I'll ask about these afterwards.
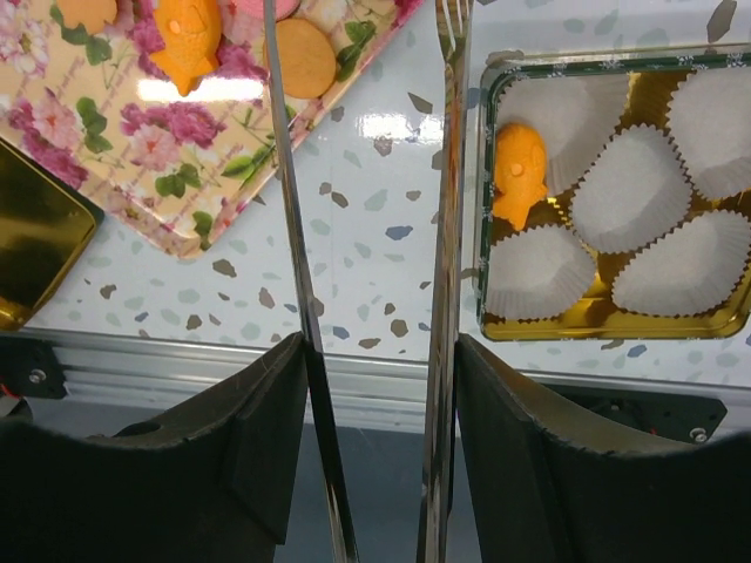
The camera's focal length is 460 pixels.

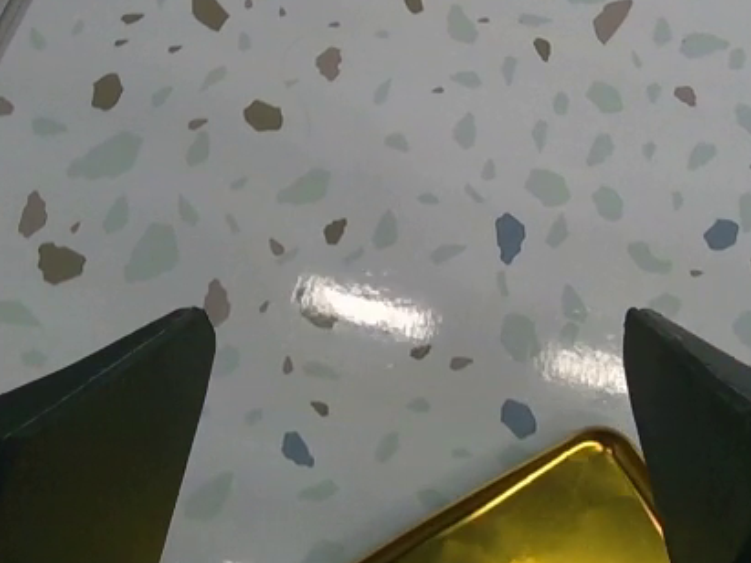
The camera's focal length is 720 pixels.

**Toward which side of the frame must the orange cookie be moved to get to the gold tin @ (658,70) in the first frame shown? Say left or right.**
Right.

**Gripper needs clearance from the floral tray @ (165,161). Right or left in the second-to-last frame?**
Right.

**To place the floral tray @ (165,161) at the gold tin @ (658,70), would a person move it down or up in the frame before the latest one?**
Up.

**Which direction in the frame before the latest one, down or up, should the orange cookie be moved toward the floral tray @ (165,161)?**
Down.

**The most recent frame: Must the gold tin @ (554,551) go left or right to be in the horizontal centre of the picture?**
Left.

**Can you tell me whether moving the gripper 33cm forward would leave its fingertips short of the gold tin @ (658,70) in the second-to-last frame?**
No.

